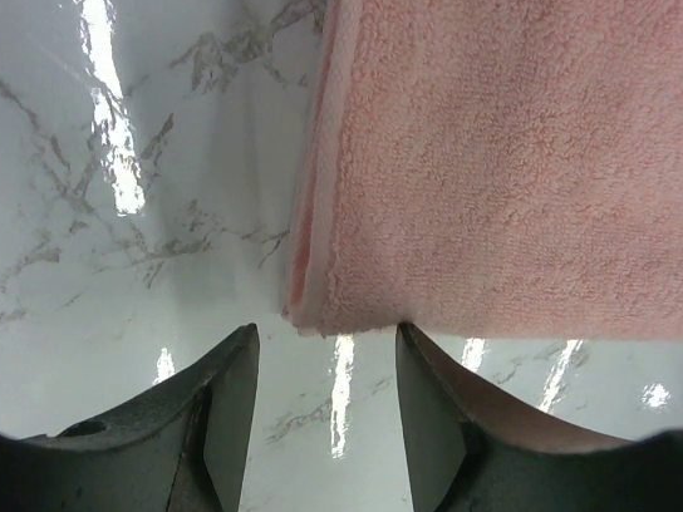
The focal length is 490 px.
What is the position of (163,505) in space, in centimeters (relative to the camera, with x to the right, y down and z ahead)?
(-2.4, 3.4, 6.5)

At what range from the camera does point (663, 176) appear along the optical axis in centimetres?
15.1

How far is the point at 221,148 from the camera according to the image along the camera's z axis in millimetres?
136

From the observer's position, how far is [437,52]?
0.124 metres

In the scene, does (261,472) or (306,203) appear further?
(261,472)

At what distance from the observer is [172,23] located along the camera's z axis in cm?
11.8

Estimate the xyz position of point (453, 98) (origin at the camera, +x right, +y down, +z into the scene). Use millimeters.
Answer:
(29, -41, 130)

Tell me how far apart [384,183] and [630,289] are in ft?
0.314

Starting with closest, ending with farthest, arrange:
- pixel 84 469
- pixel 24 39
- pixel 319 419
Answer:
1. pixel 84 469
2. pixel 24 39
3. pixel 319 419

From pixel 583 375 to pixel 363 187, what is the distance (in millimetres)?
160

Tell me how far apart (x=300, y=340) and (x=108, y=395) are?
71 millimetres

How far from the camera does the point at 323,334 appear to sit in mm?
158

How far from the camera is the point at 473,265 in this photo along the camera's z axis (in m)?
0.153

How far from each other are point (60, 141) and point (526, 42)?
0.397 feet

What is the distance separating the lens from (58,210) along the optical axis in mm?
133

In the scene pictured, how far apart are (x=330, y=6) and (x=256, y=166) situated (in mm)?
46

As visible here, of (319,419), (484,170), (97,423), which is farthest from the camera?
(319,419)

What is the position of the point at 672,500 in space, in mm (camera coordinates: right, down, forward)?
(24, 17, 35)

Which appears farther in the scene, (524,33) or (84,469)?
(524,33)

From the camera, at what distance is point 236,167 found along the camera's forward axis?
0.457 feet

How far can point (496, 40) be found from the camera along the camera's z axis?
125 millimetres

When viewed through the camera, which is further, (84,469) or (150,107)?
(150,107)

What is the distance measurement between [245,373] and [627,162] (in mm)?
125
